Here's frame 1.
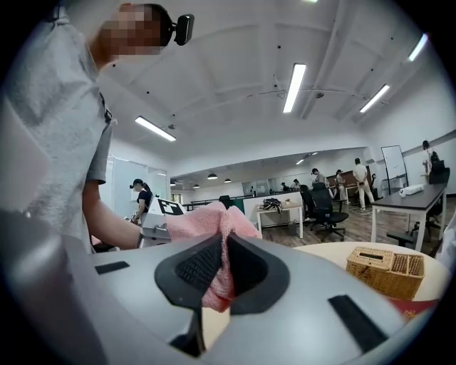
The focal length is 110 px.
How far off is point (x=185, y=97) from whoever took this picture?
Roughly 7.7 feet

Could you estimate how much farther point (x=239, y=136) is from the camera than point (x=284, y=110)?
Roughly 4.6 feet

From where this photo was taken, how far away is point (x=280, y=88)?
Roughly 7.2 feet

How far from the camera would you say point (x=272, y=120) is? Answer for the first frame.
Roughly 10.7 feet

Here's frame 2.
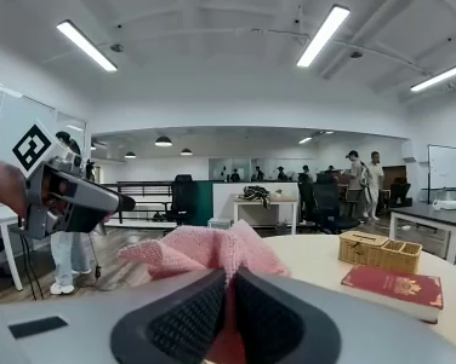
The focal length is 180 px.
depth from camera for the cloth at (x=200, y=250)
Roughly 0.4 feet

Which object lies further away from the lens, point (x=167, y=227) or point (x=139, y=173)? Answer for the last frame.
Point (x=139, y=173)

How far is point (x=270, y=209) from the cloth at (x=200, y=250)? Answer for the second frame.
Roughly 12.0 feet

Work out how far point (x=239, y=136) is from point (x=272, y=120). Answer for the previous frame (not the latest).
Roughly 4.1 feet

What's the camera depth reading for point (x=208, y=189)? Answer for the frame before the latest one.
Roughly 16.9 feet

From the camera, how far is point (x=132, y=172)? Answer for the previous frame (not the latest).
Roughly 8.4 feet

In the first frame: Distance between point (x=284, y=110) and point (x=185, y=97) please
Roughly 8.3 feet

